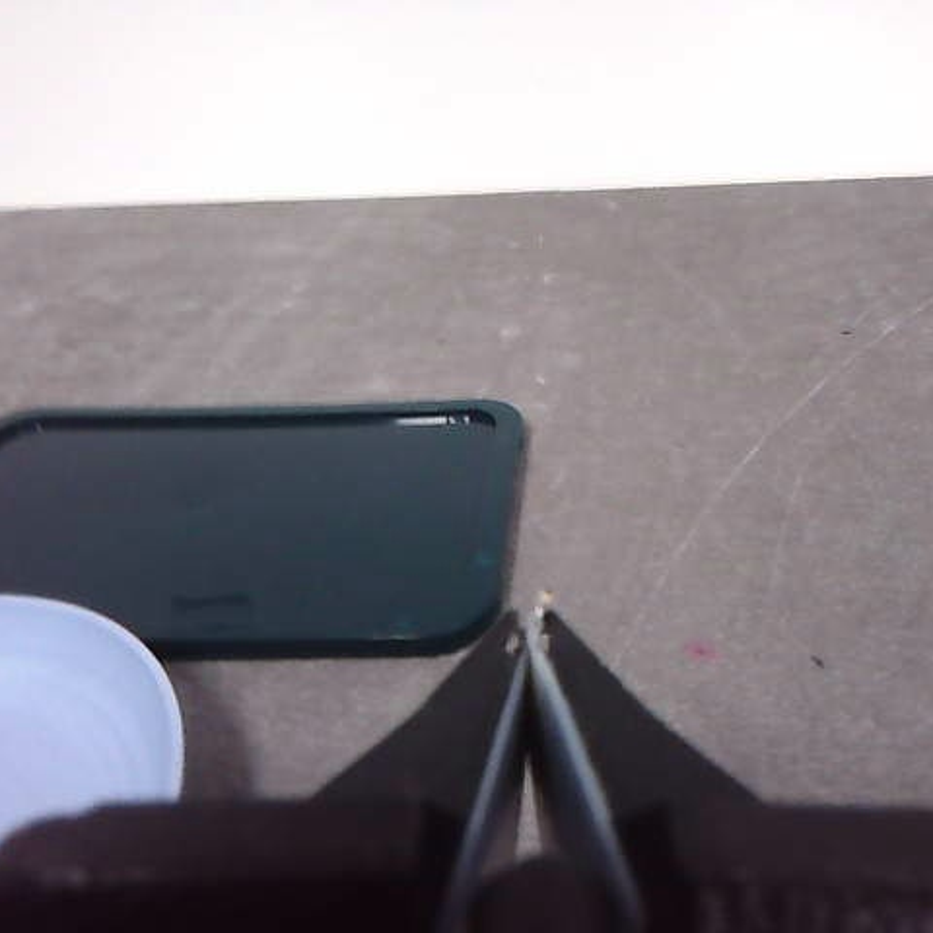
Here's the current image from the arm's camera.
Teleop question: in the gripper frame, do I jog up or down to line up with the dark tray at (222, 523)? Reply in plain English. In the gripper's frame, pointing straight at the dark tray at (222, 523) requires the gripper to move down.
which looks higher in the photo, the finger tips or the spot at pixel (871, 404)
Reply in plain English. In the photo, the spot at pixel (871, 404) appears higher than the finger tips.
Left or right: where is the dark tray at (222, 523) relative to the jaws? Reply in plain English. Horizontally, the dark tray at (222, 523) is offset from the gripper to the left.
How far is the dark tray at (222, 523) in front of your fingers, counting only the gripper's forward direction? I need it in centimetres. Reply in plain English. For the fingertips to be even with the dark tray at (222, 523), the arm must advance 22.0cm.
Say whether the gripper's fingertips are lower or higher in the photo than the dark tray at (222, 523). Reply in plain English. The gripper's fingertips are lower in the photo.
